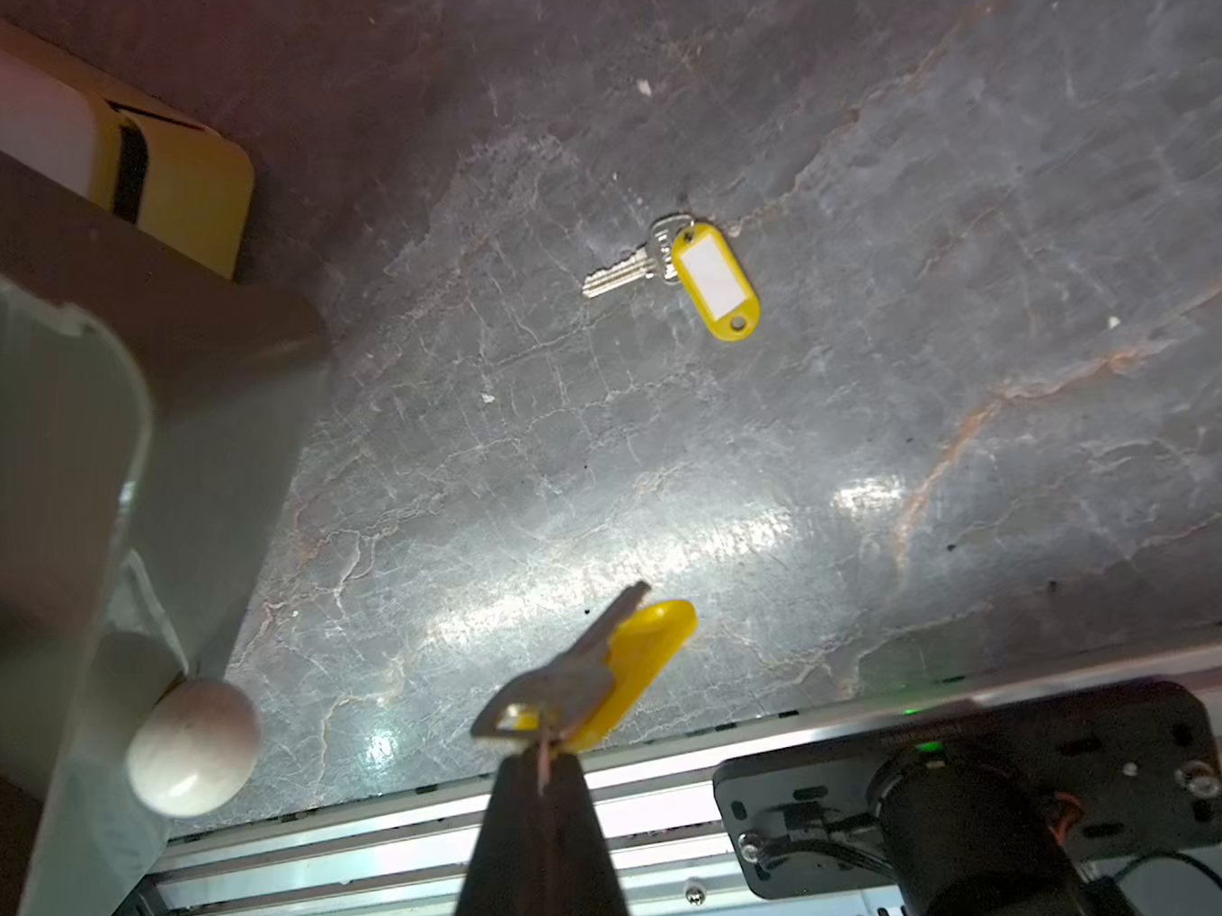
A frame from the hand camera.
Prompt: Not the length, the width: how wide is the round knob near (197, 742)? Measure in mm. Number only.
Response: 26

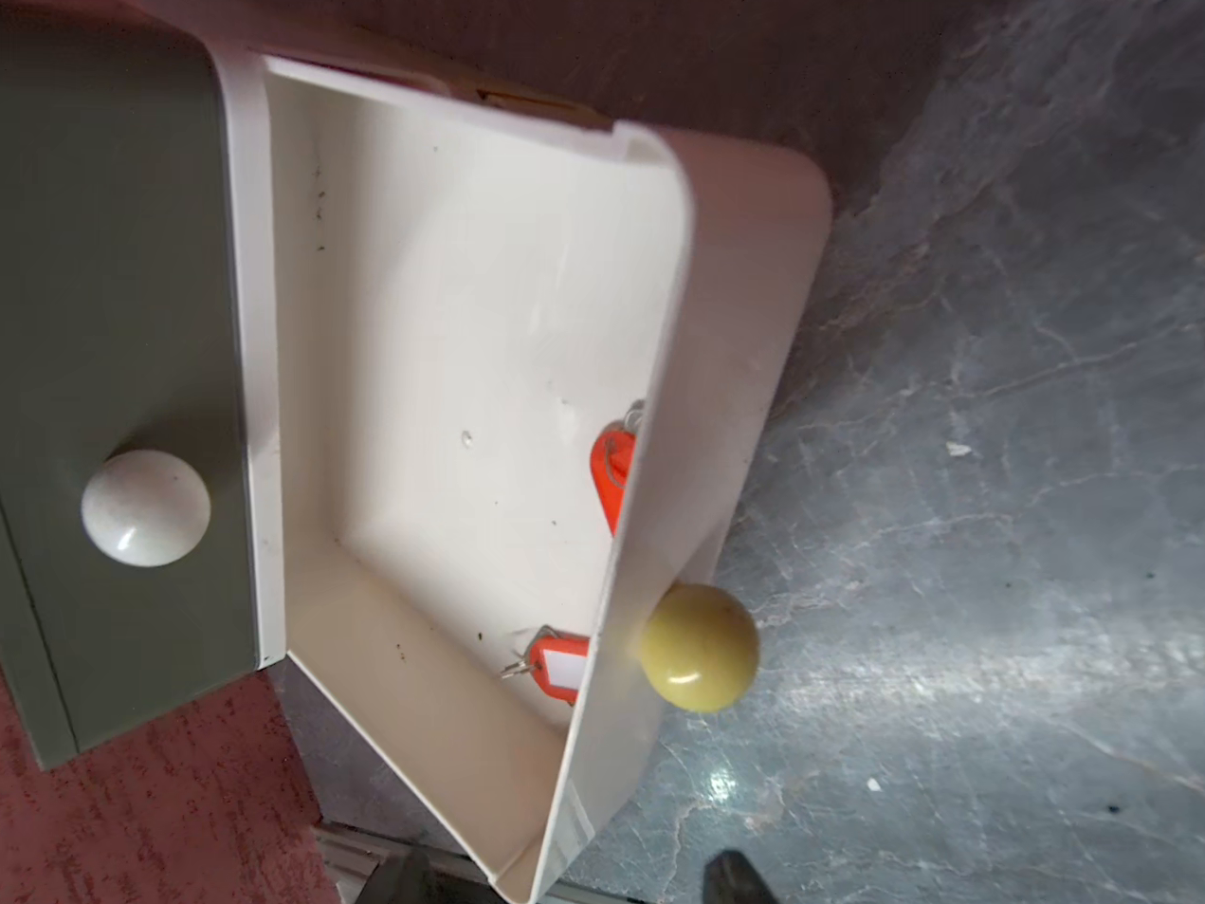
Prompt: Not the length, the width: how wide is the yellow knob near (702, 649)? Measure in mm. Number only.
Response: 27

